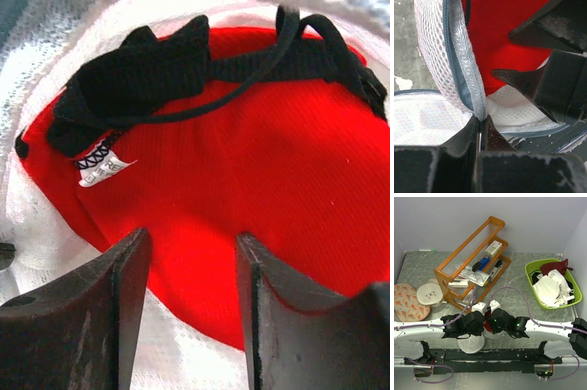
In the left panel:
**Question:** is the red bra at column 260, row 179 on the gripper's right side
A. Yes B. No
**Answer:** A.

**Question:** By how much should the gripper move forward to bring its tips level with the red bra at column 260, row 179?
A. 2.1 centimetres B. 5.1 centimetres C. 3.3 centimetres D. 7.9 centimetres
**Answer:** A.

